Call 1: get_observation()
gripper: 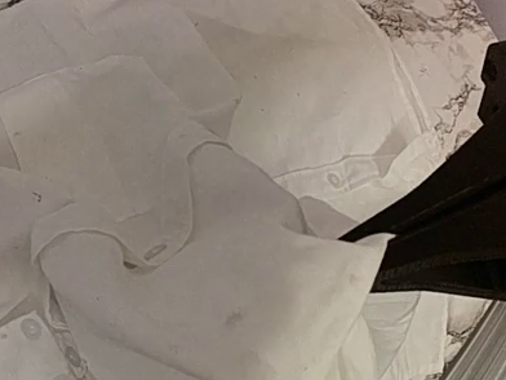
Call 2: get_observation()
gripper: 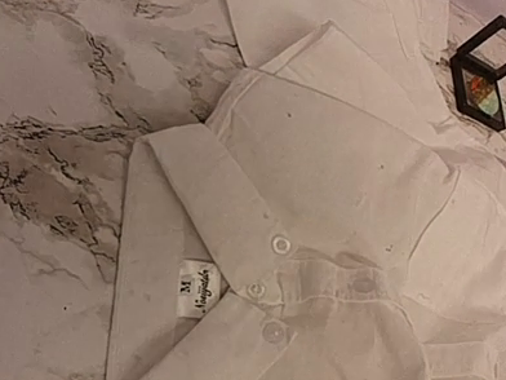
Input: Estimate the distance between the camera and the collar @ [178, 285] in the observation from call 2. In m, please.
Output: 0.246 m
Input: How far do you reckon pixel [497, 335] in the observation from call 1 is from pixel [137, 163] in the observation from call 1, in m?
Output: 0.422 m
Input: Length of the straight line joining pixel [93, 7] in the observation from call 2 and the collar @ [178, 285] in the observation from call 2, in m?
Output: 0.205 m
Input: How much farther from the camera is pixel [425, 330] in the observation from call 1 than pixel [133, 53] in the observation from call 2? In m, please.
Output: 0.079 m
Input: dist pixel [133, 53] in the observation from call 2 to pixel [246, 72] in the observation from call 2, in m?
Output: 0.080 m
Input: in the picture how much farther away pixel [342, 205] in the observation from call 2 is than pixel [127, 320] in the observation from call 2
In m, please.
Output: 0.051 m
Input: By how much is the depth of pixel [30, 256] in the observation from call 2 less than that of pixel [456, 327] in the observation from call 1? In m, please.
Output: 0.173 m
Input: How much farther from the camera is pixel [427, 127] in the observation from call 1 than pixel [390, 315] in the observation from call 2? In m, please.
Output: 0.182 m
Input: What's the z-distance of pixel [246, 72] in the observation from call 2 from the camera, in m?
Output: 0.280 m
